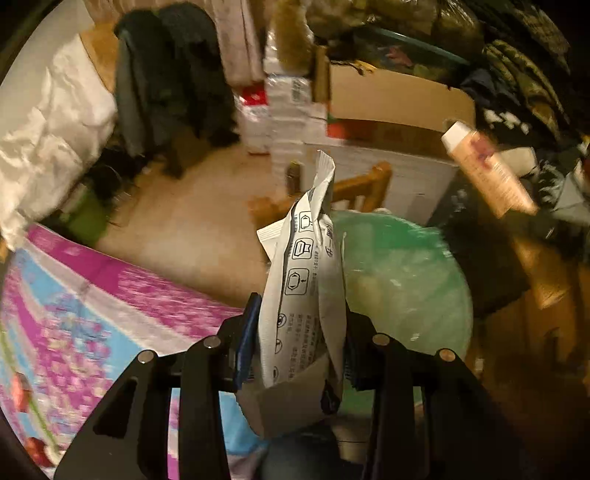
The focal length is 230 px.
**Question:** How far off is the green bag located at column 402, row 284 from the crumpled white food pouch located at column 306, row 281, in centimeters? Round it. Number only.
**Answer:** 28

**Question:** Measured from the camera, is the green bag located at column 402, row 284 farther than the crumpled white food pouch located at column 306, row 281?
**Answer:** Yep

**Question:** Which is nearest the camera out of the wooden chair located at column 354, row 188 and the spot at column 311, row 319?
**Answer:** spot at column 311, row 319

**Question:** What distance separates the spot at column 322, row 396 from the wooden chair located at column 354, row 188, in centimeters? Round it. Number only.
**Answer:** 34

